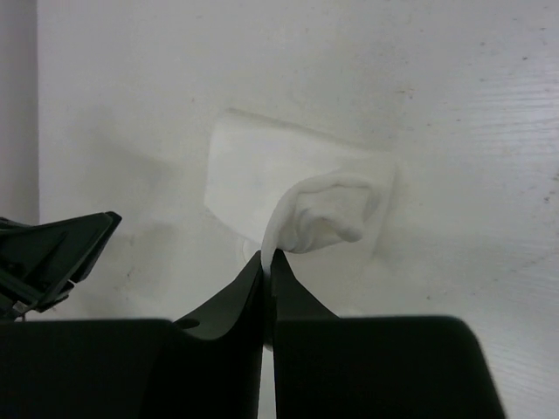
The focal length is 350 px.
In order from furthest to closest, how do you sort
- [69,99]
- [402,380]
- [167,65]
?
1. [69,99]
2. [167,65]
3. [402,380]

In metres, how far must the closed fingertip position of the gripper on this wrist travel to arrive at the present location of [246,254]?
0.199

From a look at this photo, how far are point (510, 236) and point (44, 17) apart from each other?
72.8cm

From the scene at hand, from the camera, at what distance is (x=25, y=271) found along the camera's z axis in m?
0.281

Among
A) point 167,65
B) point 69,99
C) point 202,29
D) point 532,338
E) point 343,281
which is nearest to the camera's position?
point 532,338

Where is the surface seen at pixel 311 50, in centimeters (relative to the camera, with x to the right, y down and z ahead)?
(2.6, -13.9, 29.3)

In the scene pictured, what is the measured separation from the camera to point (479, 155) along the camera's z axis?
0.747ft

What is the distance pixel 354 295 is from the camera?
283 mm

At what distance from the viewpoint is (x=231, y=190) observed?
35.2 centimetres

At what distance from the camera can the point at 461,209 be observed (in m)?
0.235

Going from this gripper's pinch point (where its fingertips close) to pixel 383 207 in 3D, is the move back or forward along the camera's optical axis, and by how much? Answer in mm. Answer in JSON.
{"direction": "forward", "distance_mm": 116}

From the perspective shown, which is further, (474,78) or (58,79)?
(58,79)

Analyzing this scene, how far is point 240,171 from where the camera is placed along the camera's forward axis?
0.343m

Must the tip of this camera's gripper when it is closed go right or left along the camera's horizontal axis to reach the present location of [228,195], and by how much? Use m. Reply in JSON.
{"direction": "left", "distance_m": 0.049}

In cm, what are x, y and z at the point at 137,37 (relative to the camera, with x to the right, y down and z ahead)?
(-18.0, -22.1, 42.7)

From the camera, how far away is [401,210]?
25.8 centimetres

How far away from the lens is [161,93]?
16.02 inches

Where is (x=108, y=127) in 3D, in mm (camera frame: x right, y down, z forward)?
(-240, -119, 475)

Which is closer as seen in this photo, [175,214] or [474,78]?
[474,78]

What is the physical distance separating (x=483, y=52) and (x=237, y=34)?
0.729 feet

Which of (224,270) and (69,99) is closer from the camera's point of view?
(224,270)

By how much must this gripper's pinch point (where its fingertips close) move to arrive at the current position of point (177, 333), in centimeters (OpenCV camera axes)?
(-0.6, -0.6, -11.3)

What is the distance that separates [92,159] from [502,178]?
512 mm

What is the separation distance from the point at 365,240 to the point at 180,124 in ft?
0.815

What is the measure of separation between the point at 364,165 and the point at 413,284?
0.321 ft

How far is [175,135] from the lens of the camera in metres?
0.396

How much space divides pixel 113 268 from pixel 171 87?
0.875 feet
